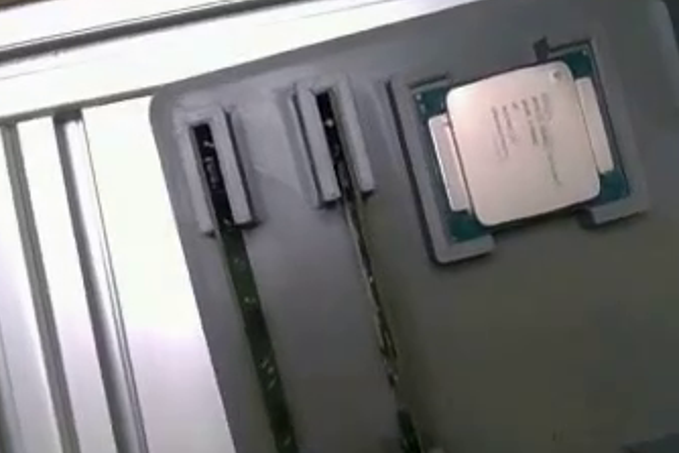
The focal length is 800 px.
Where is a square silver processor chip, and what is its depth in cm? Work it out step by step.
Location: (517, 145)
Edge pixels: (500, 76), (539, 213)
Size in the image = sqrt((539 - 500)^2 + (213 - 76)^2) = 142 px
True size ≈ 4.1 cm
Depth = focal length * true size / size in the image = 800 * 4.1 / 142 = 23.1 cm
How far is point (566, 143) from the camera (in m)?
0.229
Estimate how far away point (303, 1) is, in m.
0.257
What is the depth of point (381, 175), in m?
0.244
